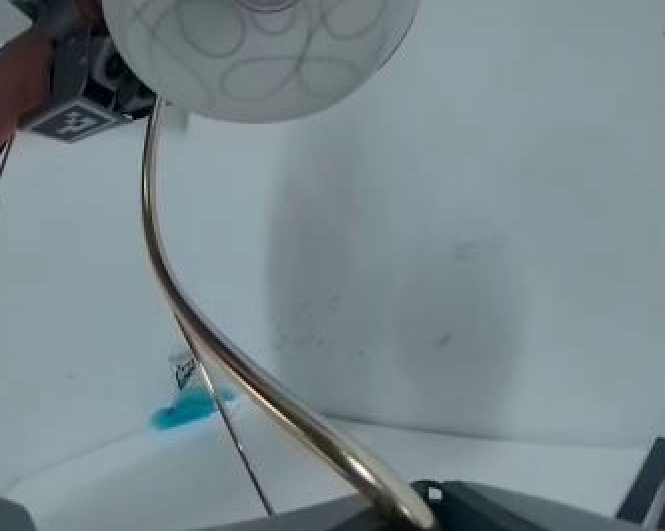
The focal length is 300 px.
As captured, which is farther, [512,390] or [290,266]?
[290,266]

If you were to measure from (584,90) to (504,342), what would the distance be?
214mm

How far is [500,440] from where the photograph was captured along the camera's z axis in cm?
21.1

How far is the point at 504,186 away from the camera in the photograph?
0.22 m

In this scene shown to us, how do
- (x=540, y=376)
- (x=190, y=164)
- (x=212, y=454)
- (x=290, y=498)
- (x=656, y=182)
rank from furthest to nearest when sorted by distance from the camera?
1. (x=190, y=164)
2. (x=212, y=454)
3. (x=290, y=498)
4. (x=540, y=376)
5. (x=656, y=182)

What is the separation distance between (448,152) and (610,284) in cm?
17.9

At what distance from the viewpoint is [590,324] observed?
0.16 m

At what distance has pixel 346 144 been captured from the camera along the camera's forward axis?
0.37 m

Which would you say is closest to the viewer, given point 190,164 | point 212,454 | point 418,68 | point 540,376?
point 540,376

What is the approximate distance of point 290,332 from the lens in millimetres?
480

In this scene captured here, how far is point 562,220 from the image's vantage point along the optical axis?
0.18 metres

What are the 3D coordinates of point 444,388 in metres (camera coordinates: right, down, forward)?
(0.107, 0.120, 0.264)

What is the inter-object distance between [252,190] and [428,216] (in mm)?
361

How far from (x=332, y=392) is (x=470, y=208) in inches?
12.07

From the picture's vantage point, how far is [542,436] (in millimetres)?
182

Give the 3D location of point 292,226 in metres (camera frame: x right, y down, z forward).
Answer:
(-0.058, -0.056, 0.459)

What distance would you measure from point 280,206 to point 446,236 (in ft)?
0.94

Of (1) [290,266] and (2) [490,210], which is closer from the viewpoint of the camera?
(2) [490,210]

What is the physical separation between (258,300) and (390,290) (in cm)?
30.6

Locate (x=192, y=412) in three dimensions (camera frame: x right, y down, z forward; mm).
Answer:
(-335, 310, 641)

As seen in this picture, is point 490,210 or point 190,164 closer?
point 490,210

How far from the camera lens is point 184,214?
0.87 metres

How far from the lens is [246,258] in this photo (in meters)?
0.58
